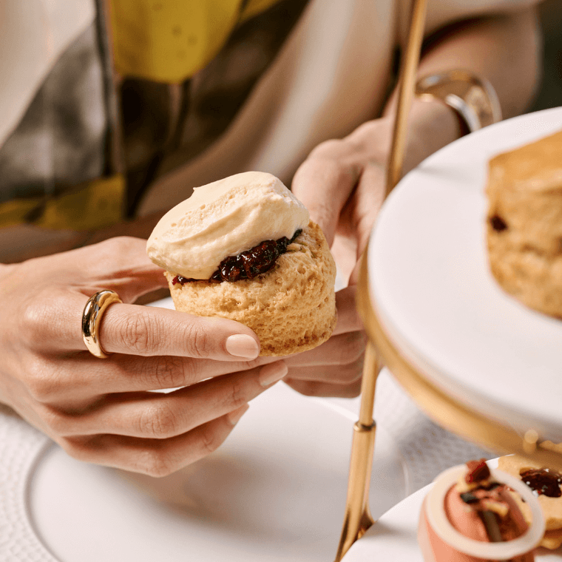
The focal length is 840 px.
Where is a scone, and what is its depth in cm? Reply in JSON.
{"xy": [251, 261], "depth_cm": 24.3}
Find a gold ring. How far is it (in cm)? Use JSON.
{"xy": [95, 319], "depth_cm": 27.5}
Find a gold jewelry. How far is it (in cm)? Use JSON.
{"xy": [463, 97], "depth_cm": 39.0}
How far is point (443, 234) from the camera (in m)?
0.188
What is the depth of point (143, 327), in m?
0.266
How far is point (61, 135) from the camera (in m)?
0.518
